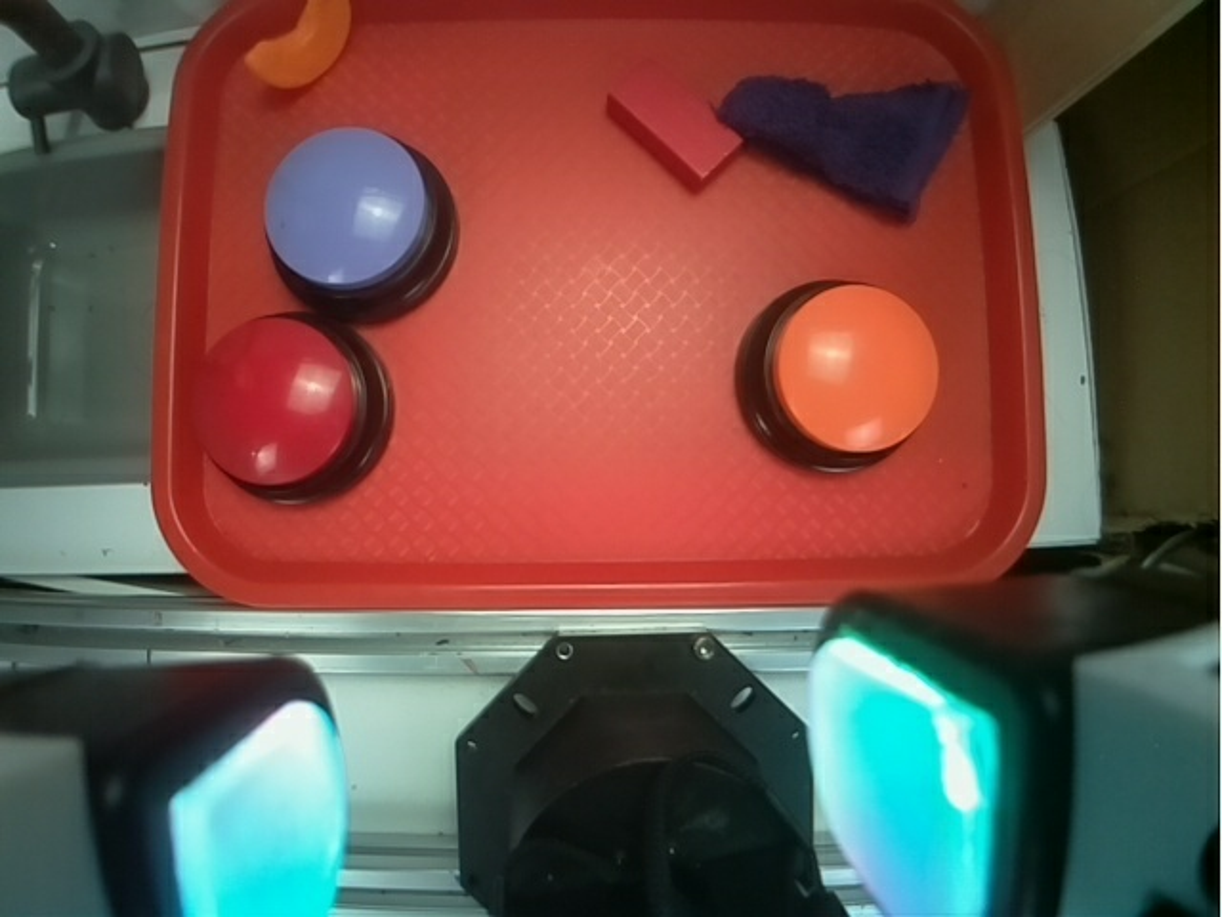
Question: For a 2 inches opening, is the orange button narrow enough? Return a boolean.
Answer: false

